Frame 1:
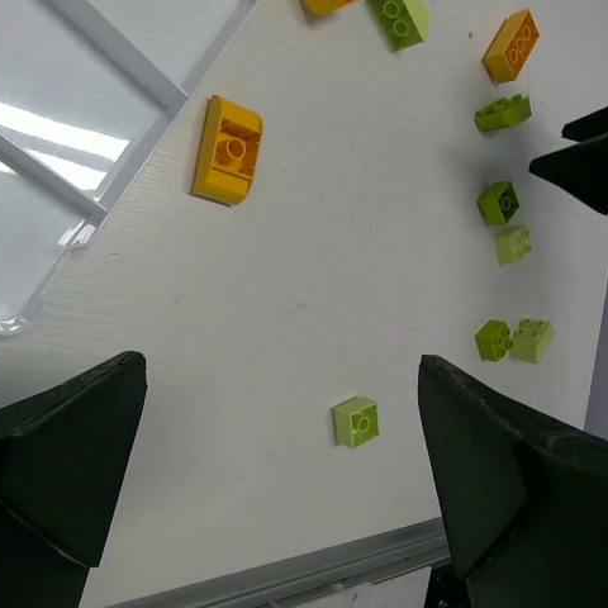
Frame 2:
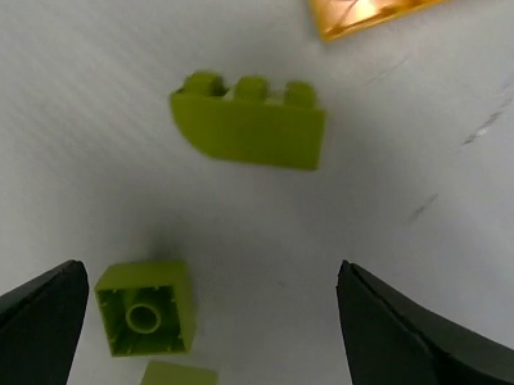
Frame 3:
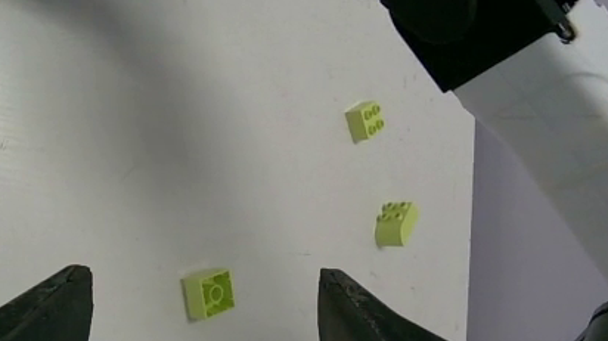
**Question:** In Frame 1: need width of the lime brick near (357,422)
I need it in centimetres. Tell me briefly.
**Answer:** About 3.8 cm.

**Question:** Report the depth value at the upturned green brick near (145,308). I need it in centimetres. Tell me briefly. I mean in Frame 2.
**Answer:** 19.7 cm or so.

